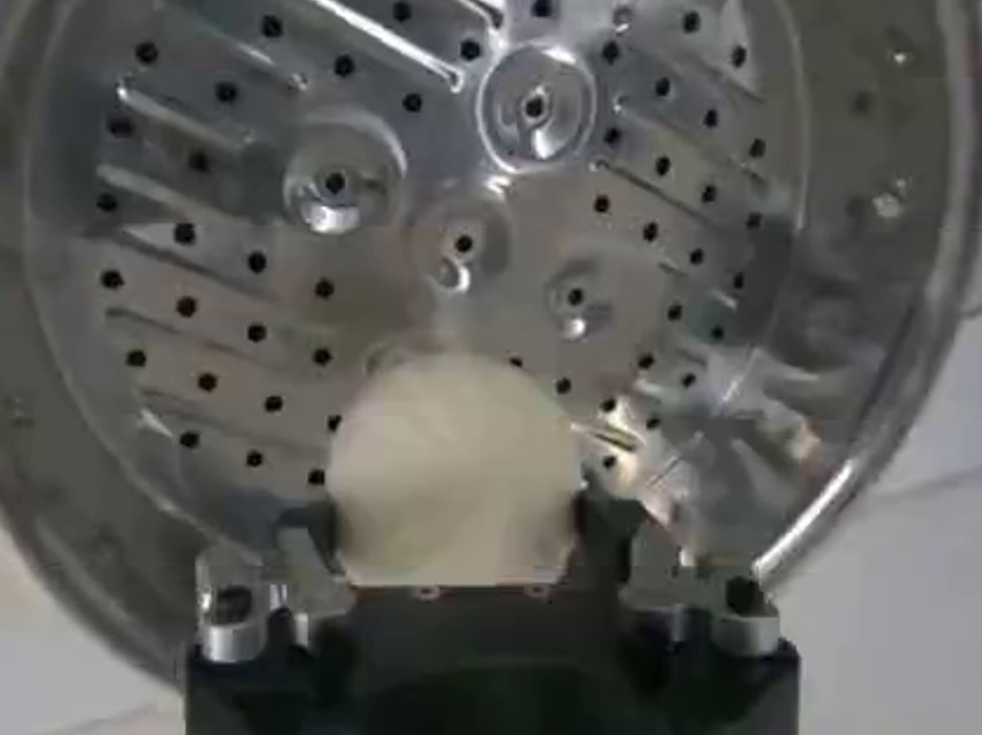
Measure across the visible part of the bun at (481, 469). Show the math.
Actual size ≈ 7.2 cm
Opposite edges: (327, 469), (581, 469)
Size in pixels = 581 - 327 = 254 px
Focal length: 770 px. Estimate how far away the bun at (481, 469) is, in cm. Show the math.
Depth = focal length × actual size / size in pixels = 770 × 7.2 / 254 = 21.8 cm
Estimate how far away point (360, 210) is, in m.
0.256
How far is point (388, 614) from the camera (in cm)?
13.3
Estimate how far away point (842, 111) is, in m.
0.264
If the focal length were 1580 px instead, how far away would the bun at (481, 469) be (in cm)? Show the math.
Depth = focal length × actual size / size in pixels = 1580 × 7.2 / 254 = 44.8 cm
